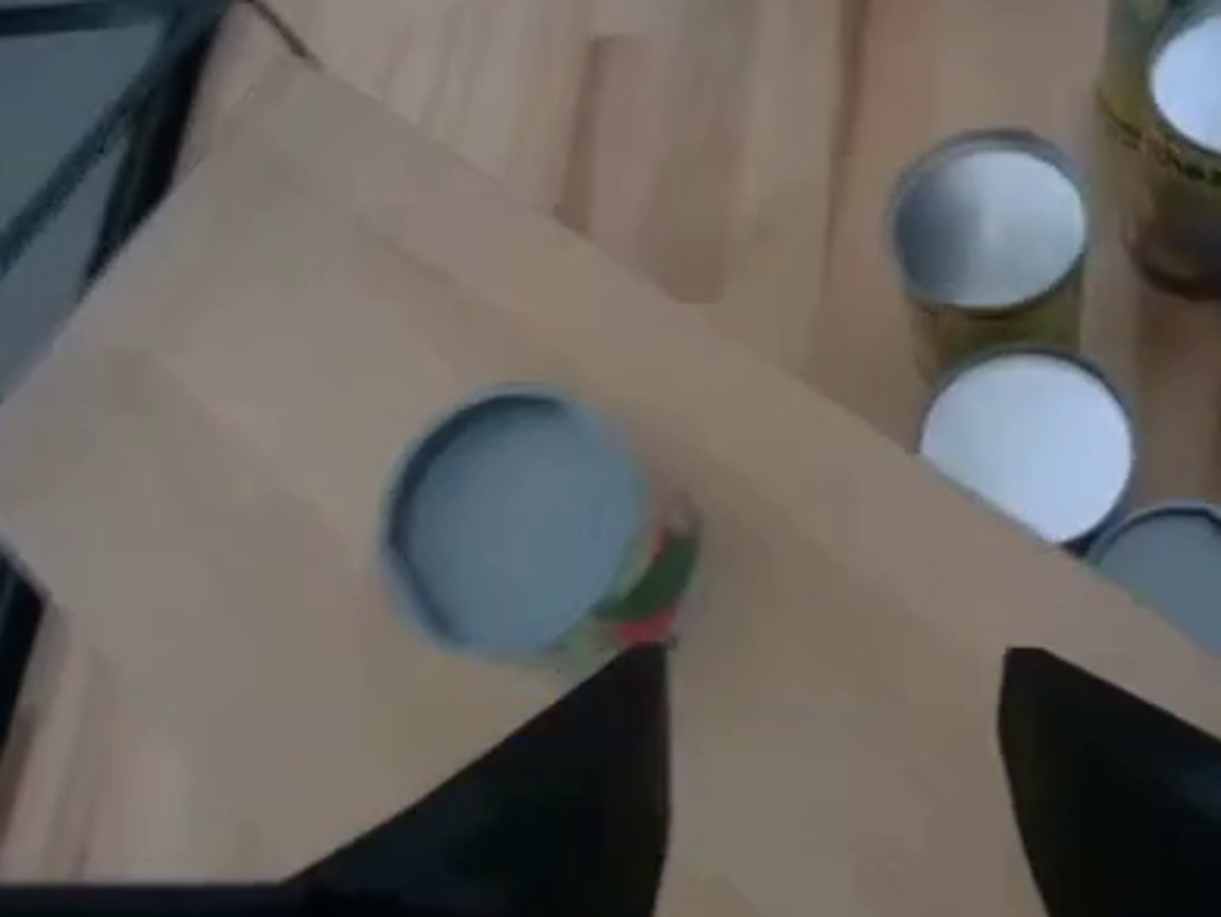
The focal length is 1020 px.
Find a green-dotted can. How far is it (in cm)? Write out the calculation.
Pixel: (543, 536)
Edges: (517, 658), (567, 397)
Span in the image = √((567 − 517)² + (658 − 397)²) = 266 px
Actual span ≈ 6.2 cm
Depth = focal length × actual span / span in the image = 1020 × 6.2 / 266 = 23.8 cm
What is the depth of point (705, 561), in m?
0.276
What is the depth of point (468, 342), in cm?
31.5
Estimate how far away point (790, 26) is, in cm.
49.3
